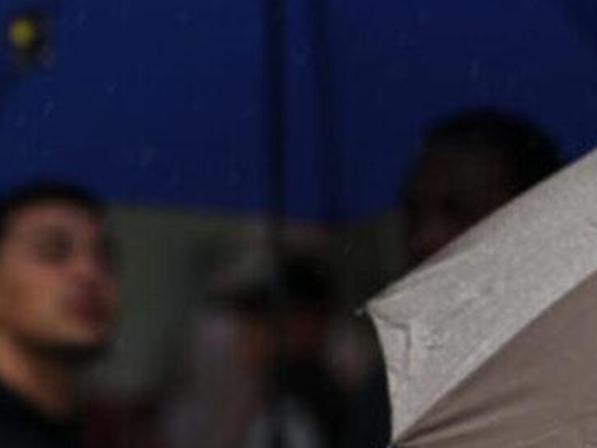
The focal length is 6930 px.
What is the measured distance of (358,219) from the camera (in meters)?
15.6

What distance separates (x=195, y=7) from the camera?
14627mm

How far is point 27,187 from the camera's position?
13514 mm

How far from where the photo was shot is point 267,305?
68.0 ft

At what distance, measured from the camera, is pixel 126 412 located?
24.3m

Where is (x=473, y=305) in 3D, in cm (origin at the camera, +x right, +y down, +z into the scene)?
(21, 10, 838)

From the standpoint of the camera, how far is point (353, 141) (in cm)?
1505

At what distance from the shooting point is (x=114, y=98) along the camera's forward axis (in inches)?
597

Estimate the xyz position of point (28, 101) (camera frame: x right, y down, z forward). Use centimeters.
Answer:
(-59, -27, 1505)

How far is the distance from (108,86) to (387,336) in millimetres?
6571

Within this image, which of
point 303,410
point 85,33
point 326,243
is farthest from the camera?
point 326,243

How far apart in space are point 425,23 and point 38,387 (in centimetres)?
157

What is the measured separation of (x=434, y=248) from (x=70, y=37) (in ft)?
8.90

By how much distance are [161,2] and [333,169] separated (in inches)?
29.1

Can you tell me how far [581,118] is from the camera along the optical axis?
14.2 metres

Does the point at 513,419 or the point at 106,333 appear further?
the point at 106,333

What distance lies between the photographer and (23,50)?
14685mm

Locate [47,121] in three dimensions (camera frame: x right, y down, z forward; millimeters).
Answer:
(-548, -224, 15115)

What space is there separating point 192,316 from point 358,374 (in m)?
0.84

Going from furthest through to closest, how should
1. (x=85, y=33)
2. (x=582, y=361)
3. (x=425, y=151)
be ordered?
(x=85, y=33) > (x=425, y=151) > (x=582, y=361)

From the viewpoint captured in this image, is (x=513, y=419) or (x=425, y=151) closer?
(x=513, y=419)

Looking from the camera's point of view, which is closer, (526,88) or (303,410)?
(526,88)

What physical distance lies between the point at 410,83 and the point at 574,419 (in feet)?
22.7
